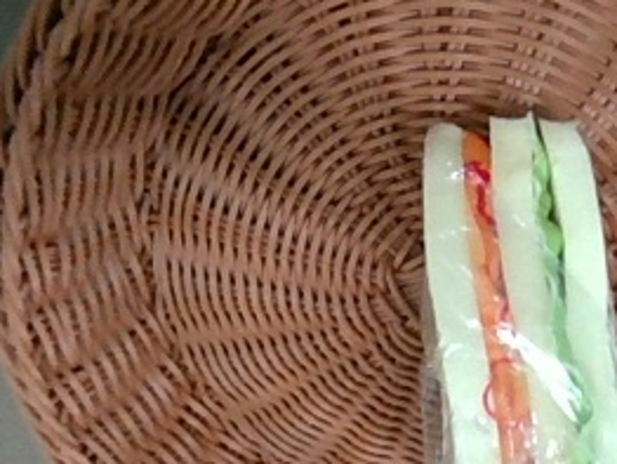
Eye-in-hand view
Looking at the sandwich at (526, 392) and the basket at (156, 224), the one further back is the basket.
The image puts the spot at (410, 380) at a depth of 326 millimeters.
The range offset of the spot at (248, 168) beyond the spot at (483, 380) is 72 millimeters.
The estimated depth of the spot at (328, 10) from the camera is 289 millimeters.
